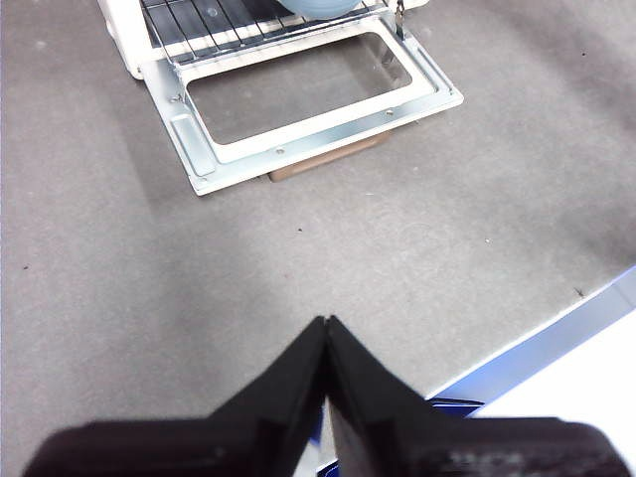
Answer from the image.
Let me know the depth of the point at x=336, y=64. [m] Number only.
0.530
For the point at x=35, y=214 and the point at x=415, y=73, whose distance to the camera is larger?
point at x=415, y=73
Q: distance between the point at x=336, y=64 and the point at x=607, y=177 (m)? Number only.
0.330
Camera distance of the point at x=293, y=91 (m)? Number only.
0.505
Less than 0.4 m between the lens and the point at x=378, y=21? Write 1 for yes and 0 for no.
0
Tell me how far into the scene the point at x=280, y=121 sits, measured from the camera. [m] Number only.
0.484
Estimate how far the point at x=293, y=91 lies from the point at x=35, y=214 in the physical scene. [m] Number only.
0.283
